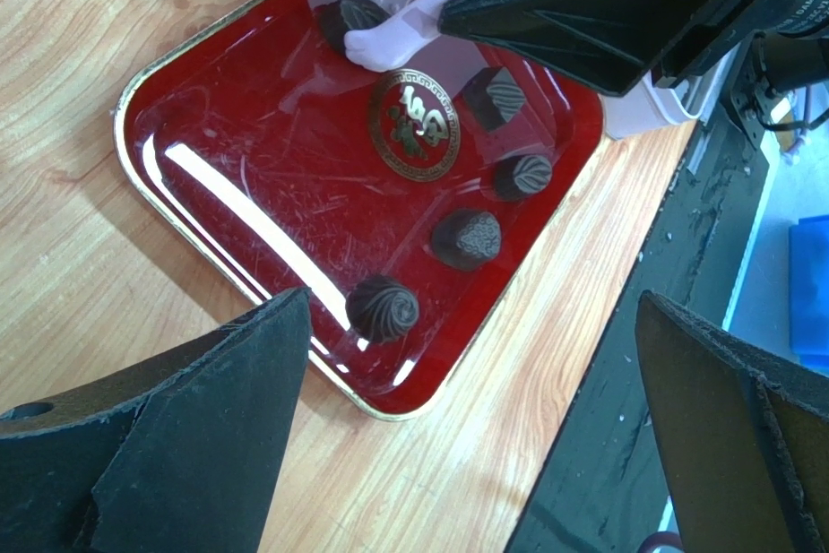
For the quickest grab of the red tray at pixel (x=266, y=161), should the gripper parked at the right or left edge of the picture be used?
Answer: Left
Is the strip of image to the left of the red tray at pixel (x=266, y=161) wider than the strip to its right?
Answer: No
